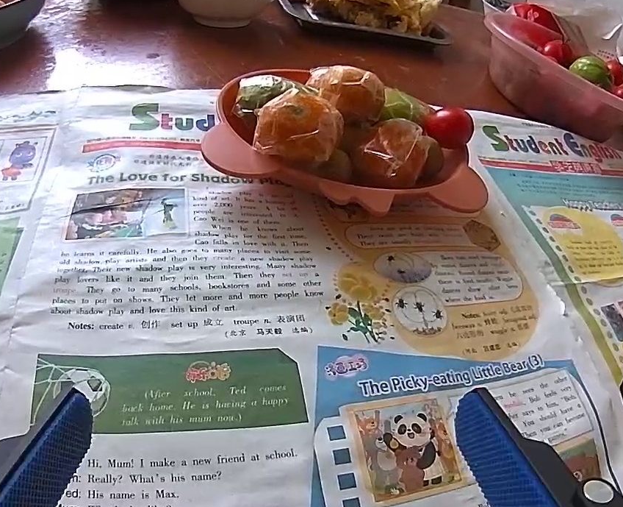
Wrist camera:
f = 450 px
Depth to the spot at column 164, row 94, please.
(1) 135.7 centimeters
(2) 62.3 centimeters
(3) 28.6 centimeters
(3) 28.6 centimeters
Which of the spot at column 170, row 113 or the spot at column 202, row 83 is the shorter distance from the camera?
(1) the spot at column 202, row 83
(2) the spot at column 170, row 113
(2) the spot at column 170, row 113
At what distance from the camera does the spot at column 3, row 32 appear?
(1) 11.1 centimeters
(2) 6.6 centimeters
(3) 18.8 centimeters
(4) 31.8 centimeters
(4) 31.8 centimeters
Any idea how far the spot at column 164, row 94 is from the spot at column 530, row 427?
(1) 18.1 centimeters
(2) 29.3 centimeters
(2) 29.3 centimeters
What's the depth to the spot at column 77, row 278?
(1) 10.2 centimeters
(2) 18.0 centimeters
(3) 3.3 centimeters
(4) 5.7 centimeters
(2) 18.0 centimeters
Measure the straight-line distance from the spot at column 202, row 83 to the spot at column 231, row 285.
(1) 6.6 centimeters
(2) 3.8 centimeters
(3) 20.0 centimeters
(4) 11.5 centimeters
(3) 20.0 centimeters
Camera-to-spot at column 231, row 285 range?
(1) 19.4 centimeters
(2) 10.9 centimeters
(1) 19.4 centimeters
